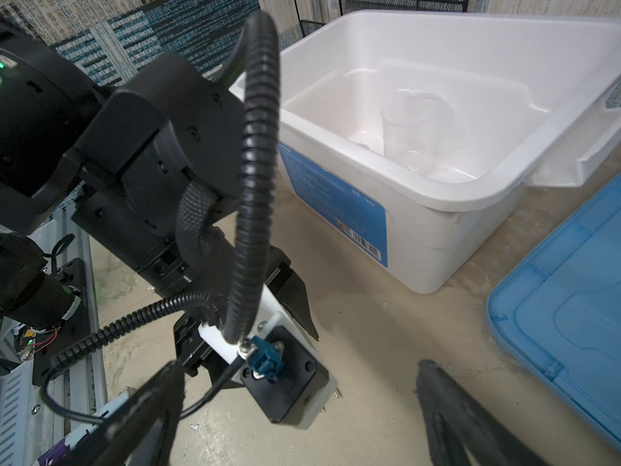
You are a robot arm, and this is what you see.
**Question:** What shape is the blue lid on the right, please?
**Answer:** Rectangular with rounded corners

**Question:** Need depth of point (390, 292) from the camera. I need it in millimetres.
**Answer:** 305 mm

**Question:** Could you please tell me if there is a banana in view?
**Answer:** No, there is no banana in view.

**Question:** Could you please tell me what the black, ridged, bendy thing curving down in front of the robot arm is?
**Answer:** It is a corrugated cable sleeve.

